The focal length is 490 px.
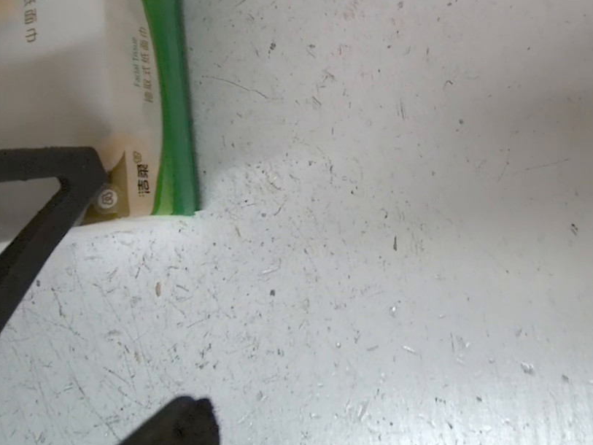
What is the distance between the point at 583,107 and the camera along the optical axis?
17.7cm

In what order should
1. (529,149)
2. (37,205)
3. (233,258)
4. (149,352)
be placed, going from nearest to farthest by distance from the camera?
(529,149) → (37,205) → (233,258) → (149,352)

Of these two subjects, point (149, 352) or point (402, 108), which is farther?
point (149, 352)

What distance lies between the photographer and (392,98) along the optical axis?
22.2cm

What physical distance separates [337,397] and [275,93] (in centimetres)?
13.9

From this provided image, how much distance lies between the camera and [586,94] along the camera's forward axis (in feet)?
0.578

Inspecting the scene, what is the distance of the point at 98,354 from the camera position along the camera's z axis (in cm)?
31.5

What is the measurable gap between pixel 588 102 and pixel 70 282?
291 millimetres

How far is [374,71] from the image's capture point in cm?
22.7

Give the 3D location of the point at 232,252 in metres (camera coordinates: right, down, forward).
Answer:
(-0.028, 0.012, 0.270)

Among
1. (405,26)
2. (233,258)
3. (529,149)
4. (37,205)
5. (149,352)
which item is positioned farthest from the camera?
(149,352)

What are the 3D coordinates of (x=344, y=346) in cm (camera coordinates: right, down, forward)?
(2.5, 5.2, 23.7)

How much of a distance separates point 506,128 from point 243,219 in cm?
13.8

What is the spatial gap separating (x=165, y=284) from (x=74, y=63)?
0.110 metres

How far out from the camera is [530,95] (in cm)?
18.8

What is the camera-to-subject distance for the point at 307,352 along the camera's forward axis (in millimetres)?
248

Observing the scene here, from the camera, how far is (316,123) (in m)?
0.243

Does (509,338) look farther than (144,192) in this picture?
No

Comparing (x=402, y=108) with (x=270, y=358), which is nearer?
(x=402, y=108)

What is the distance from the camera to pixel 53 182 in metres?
0.240

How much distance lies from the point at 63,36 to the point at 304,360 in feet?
0.574

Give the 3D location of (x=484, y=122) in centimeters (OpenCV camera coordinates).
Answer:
(8.2, -4.0, 19.9)

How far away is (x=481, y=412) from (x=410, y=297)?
0.175 feet
